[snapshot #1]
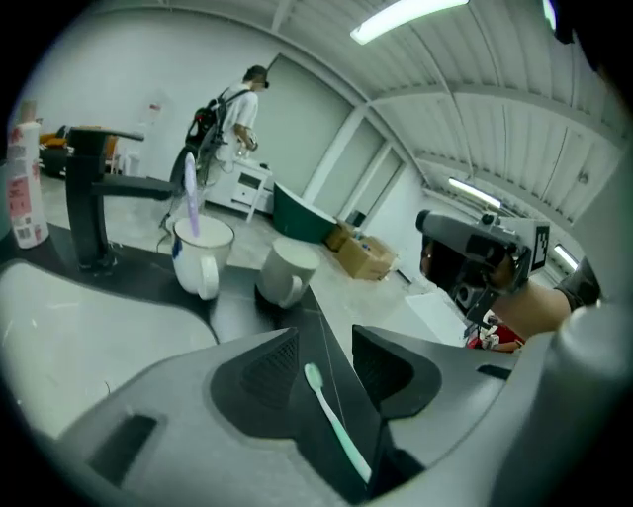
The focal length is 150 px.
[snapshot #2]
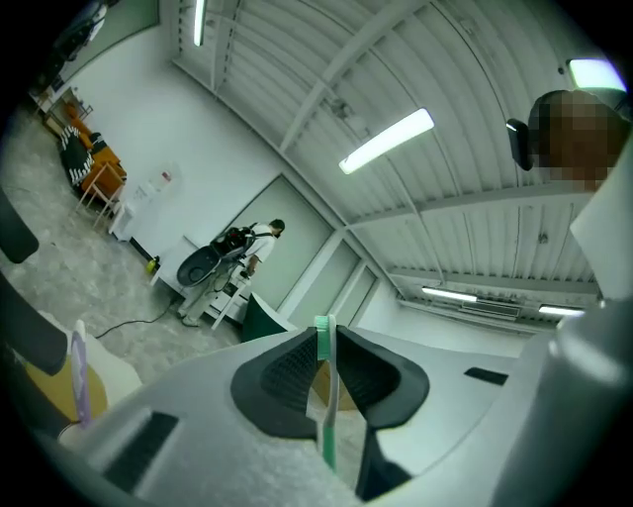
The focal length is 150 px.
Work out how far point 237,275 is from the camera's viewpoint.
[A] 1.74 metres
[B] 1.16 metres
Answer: [A]
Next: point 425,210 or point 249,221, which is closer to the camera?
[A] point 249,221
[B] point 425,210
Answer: [B]
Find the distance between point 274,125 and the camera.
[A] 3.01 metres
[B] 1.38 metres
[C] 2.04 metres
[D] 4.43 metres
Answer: [C]
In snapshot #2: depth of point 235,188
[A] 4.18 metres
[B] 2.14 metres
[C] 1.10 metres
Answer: [B]
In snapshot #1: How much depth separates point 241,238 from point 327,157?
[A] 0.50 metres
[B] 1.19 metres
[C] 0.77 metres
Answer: [C]
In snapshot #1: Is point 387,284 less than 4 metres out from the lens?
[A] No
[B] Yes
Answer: [B]
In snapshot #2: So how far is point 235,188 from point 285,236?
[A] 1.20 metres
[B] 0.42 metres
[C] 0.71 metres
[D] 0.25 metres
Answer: [A]
